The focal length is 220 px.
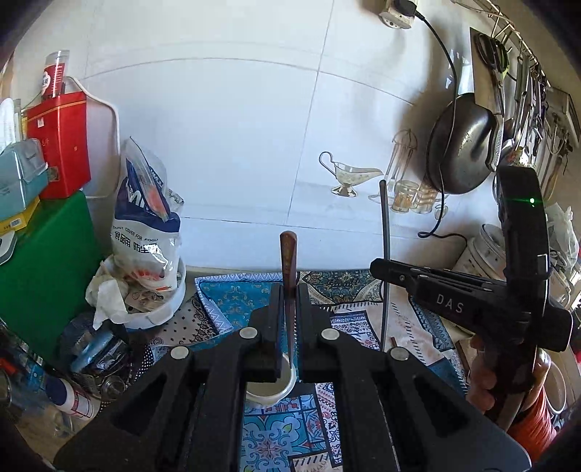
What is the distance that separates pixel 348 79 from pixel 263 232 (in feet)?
1.061

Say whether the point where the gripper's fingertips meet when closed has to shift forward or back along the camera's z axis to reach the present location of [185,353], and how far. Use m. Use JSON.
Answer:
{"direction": "back", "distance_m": 0.066}

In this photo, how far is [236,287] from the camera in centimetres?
49.1

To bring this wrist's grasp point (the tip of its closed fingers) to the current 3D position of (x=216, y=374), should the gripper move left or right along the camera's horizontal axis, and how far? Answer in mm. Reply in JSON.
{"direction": "left", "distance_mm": 23}

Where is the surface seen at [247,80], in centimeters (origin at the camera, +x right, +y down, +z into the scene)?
(-6.7, -23.2, 27.6)

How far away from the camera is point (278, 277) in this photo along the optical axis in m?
0.479

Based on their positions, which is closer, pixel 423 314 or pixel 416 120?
pixel 416 120

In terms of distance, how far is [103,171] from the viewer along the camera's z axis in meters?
0.305

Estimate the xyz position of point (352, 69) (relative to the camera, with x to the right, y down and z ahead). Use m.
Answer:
(0.098, -0.265, 0.278)

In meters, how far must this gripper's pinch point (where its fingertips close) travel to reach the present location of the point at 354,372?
0.076

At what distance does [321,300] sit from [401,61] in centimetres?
53.8

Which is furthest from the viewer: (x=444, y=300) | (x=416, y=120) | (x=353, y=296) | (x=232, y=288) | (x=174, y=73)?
(x=353, y=296)

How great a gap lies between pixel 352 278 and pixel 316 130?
35.1 centimetres

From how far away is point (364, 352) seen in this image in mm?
68

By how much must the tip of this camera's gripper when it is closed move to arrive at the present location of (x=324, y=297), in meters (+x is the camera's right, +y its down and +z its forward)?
(0.080, 0.121, 0.393)

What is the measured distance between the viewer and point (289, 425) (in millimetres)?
264

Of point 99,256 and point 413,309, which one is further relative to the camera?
point 413,309

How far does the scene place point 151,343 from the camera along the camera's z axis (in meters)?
0.288

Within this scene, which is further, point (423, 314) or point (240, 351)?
point (423, 314)

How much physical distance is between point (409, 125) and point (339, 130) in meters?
0.143

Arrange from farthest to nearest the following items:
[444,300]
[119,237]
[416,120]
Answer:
[416,120] → [119,237] → [444,300]

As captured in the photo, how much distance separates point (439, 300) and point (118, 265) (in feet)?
1.543

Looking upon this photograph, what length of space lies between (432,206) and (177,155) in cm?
55.0

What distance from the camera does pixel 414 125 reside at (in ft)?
1.115

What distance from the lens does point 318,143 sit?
1.151ft

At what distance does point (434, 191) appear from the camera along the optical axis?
430 millimetres

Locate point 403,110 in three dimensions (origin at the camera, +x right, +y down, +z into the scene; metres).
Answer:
(0.203, -0.224, 0.322)
